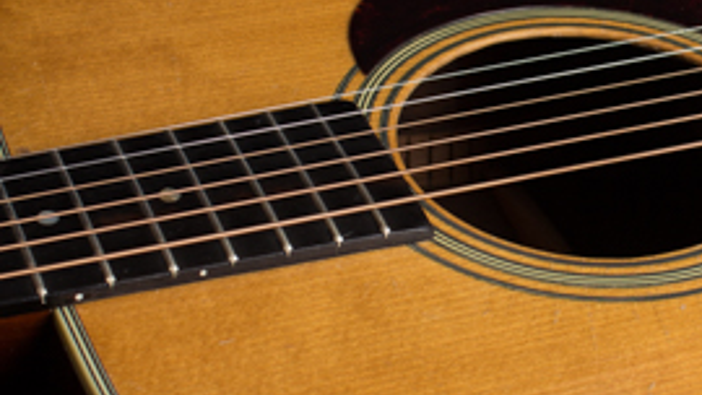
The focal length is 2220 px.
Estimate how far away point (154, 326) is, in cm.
51.7
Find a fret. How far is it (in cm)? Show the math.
Position in the image: (115, 214)
Edges: (84, 144), (146, 281)
Size in pixels = √((146 - 84)² + (281 - 144)²) = 150 px
True size ≈ 3.6 cm
Depth = focal length · true size / size in pixels = 2220 · 3.6 / 150 = 53.3 cm
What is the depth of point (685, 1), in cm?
64.2
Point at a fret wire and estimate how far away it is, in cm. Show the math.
Position in the image: (146, 209)
Edges: (115, 139), (178, 276)
Size in pixels = √((178 - 115)² + (276 - 139)²) = 151 px
True size ≈ 3.7 cm
Depth = focal length · true size / size in pixels = 2220 · 3.7 / 151 = 54.4 cm
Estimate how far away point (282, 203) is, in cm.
54.8
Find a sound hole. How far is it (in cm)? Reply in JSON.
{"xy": [591, 146], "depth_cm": 64.0}
